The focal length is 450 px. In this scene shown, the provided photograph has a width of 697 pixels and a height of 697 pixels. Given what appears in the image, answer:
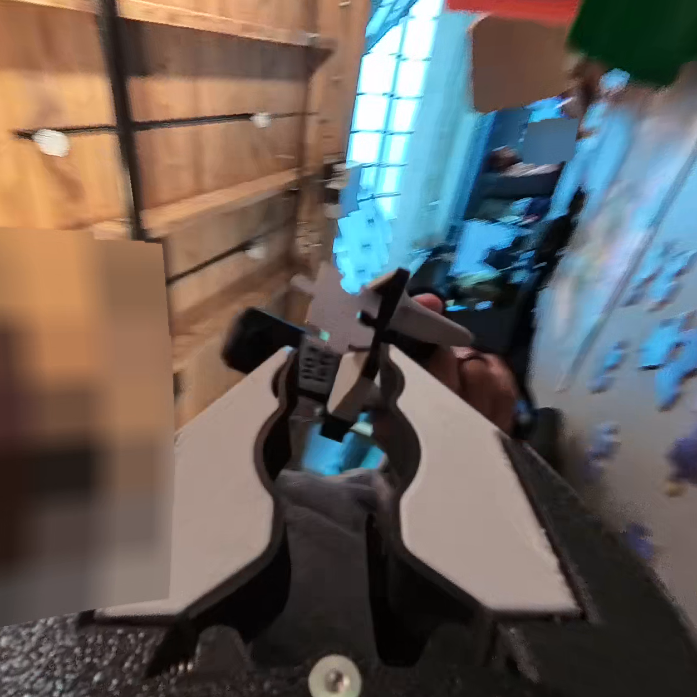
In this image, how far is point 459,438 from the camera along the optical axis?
93mm

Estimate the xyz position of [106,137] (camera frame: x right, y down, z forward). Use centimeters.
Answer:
(-161.6, -135.8, 314.3)

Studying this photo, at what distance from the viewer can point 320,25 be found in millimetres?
4855

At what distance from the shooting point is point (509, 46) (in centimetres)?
102.0

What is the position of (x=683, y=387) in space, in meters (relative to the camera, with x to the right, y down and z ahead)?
(0.142, 0.019, 0.192)

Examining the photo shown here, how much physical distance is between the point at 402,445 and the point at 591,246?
54.3 cm

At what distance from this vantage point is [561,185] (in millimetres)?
1516

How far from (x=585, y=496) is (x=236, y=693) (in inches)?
9.92

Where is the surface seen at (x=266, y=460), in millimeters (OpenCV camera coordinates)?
(-17, 24, 90)

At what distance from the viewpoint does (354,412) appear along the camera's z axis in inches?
8.11

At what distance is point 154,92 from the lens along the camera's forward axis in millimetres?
3358

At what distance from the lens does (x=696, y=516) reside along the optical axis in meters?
0.145

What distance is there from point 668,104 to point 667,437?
39.8cm

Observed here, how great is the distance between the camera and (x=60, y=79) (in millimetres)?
2761

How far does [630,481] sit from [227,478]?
196 mm

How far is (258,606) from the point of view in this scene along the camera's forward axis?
67mm

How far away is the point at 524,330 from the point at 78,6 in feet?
9.221
